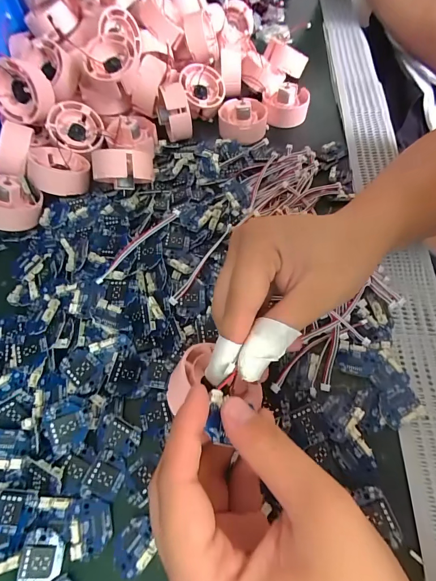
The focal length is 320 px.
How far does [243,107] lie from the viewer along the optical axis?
0.350 metres

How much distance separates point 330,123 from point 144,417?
0.497m

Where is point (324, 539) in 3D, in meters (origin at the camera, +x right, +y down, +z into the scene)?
(0.035, 0.082, 0.105)

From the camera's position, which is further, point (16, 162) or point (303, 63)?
point (303, 63)

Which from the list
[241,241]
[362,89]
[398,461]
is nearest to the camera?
[241,241]

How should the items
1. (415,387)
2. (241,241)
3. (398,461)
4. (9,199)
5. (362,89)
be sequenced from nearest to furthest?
(241,241) < (398,461) < (415,387) < (9,199) < (362,89)

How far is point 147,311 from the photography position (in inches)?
9.22

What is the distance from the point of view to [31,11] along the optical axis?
1.150ft

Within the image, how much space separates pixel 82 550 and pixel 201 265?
19.1 cm

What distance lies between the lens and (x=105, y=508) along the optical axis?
193 mm

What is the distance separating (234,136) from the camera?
0.359 m

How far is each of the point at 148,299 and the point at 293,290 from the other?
11.3 centimetres

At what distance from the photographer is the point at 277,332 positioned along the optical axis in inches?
6.44

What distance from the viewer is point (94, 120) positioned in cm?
34.2

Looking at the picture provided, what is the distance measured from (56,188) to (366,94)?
37.4 cm

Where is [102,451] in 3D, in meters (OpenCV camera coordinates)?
(-0.075, 0.103, 0.207)

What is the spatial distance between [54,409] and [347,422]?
18.5 cm

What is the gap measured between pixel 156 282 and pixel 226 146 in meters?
0.180

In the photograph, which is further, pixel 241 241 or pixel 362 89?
pixel 362 89

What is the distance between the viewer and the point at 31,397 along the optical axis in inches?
8.42

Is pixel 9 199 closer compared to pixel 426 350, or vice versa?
pixel 426 350

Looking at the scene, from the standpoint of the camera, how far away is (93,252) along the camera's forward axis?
262mm

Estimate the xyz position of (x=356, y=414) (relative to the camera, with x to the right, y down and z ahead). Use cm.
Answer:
(8.8, 7.9, 20.6)
